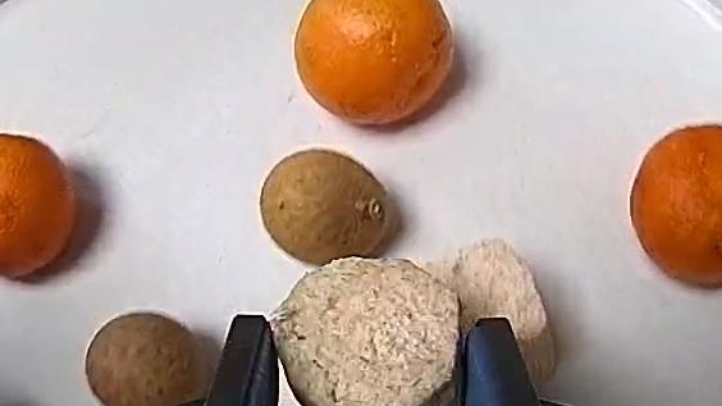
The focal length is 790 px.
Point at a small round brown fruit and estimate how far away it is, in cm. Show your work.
Position in the image: (324, 206)
Opposite edges: (262, 216), (385, 195)
Span in the image = sqrt((385 - 262)^2 + (216 - 195)^2) = 125 px
Physical span: about 2.4 cm
Distance from the camera = focal length * physical span / span in the image = 790 * 2.4 / 125 = 15.2 cm
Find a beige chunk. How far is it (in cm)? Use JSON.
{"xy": [366, 333], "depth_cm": 11.6}
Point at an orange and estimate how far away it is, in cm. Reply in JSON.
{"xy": [374, 50], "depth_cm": 15.8}
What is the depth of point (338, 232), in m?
0.150
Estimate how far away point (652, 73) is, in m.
0.176
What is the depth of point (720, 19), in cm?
17.8
